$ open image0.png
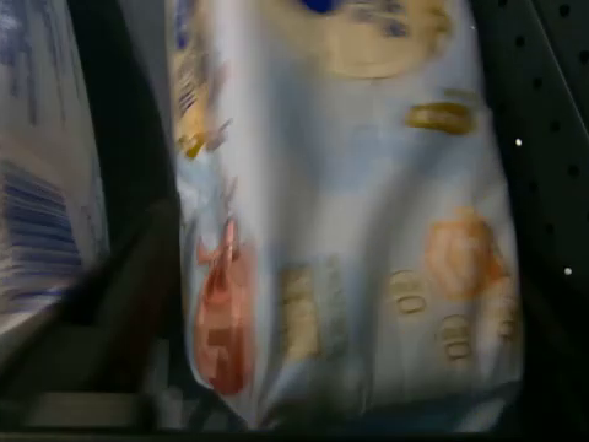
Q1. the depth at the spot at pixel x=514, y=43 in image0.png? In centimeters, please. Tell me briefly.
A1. Roughly 22.2 cm.

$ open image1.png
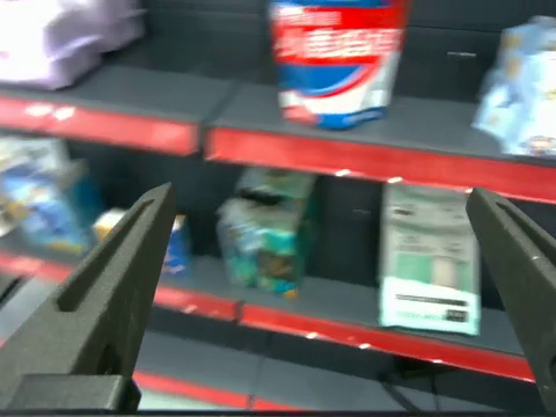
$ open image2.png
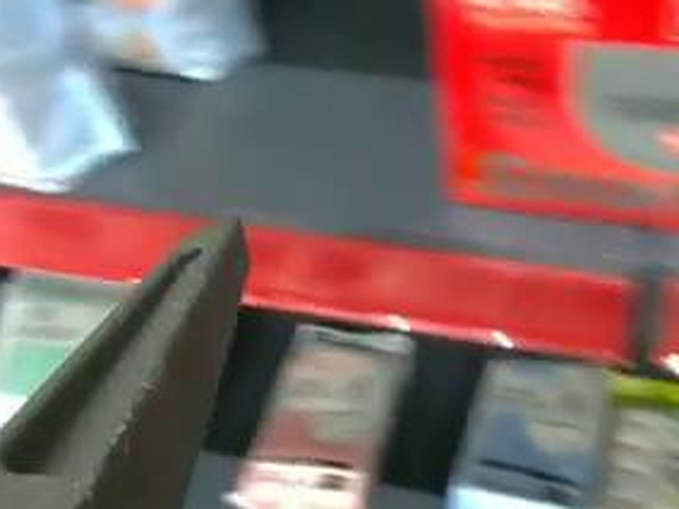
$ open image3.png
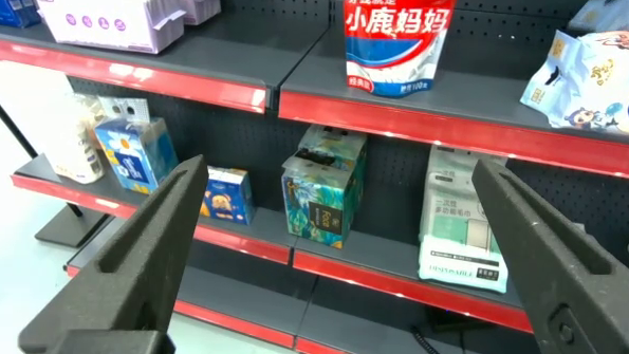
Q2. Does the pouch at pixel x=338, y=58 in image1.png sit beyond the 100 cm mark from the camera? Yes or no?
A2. No

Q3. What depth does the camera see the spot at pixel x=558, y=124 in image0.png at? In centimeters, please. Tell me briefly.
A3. Roughly 21.4 cm.

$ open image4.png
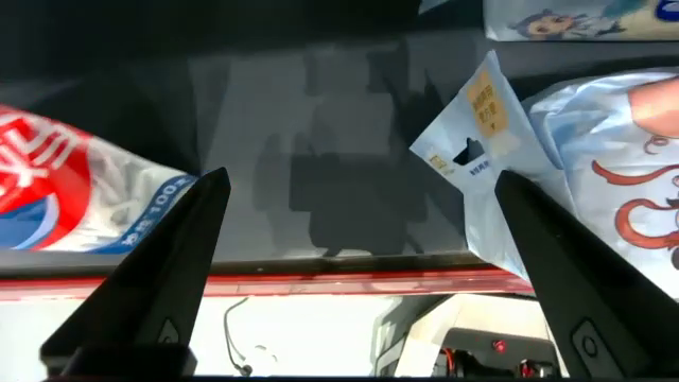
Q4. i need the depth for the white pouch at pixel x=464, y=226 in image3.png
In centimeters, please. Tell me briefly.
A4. About 71.1 cm.

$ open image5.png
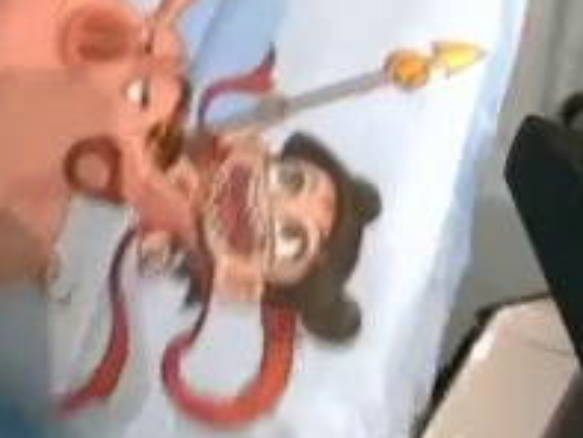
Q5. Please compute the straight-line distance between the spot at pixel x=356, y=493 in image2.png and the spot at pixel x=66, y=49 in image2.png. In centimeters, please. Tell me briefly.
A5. About 43.7 cm, straight-line.

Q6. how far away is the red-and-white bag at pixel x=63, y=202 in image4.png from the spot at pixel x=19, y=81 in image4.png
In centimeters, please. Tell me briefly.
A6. Somewhere around 15.4 cm.

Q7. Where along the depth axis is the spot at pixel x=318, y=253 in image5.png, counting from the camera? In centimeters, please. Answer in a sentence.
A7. The camera is 12.2 cm from the spot at pixel x=318, y=253 in image5.png.

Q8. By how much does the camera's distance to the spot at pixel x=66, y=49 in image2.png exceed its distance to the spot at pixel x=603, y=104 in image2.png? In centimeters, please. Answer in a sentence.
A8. The spot at pixel x=66, y=49 in image2.png is farther by 9.3 cm.

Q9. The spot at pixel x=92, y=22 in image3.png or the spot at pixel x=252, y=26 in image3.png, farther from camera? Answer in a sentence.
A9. The spot at pixel x=252, y=26 in image3.png sits farther back.

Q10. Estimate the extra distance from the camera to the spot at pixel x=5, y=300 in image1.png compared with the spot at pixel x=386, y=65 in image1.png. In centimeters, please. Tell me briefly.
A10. Approximately 72.2 cm.

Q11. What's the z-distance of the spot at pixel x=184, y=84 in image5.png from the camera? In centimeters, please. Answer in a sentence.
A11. It's 12.7 cm away.

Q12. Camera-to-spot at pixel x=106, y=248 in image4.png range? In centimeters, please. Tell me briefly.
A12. About 20.3 cm from the camera.

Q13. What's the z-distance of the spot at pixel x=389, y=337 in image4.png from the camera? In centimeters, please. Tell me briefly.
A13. Somewhere near 110.9 cm.

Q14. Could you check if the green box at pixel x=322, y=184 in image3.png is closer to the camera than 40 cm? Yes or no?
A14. No

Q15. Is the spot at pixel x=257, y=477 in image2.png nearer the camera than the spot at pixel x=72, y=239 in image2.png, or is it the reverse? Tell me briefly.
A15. Should be the spot at pixel x=72, y=239 in image2.png.

